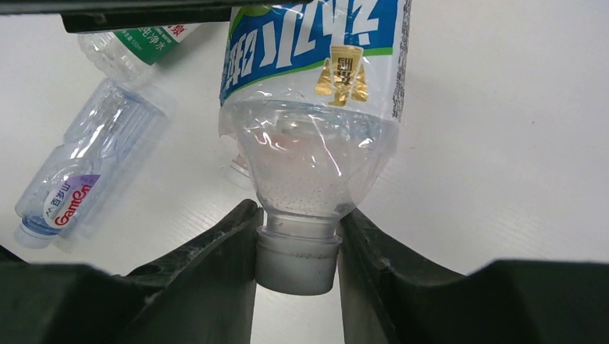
**Question:** Am I right that point [276, 107] is closer to the camera than point [72, 179], or not? Write 1 for yes and 0 for no.
**Answer:** 1

**Question:** Am I right that point [343, 154] is closer to the camera than point [408, 223], or not? Write 1 for yes and 0 for no.
**Answer:** 1

**Question:** Am I right that point [325, 66] is closer to the camera than point [34, 136], or not? Write 1 for yes and 0 for no.
**Answer:** 1

**Question:** Can you tell how far point [482, 239] is from the camera, in cm?
**Answer:** Roughly 31.7 centimeters.

**Question:** What's the length of the vector from point [276, 107] to point [34, 136], in cm?
**Answer:** Roughly 40.2 centimeters.

**Question:** Distance between point [482, 239] and point [408, 223] please
(Unit: cm)
**Answer:** Roughly 7.0 centimeters.

